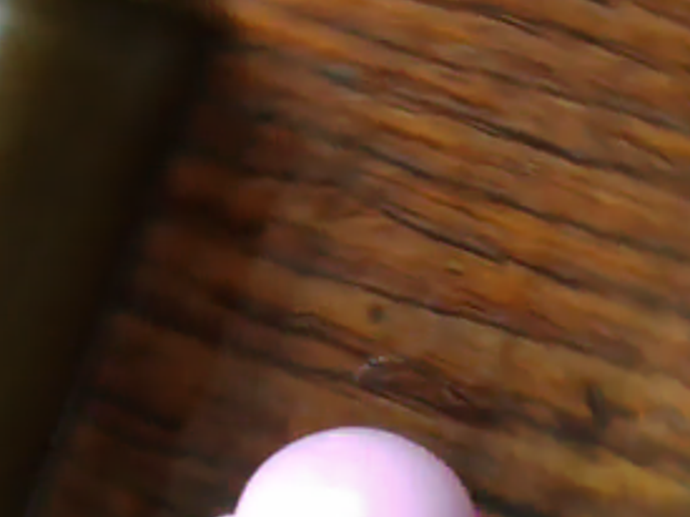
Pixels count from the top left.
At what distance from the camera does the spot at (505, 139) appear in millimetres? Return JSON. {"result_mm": 408}
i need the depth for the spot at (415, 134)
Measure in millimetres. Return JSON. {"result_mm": 409}
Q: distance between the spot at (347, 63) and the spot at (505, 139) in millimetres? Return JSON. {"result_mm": 63}
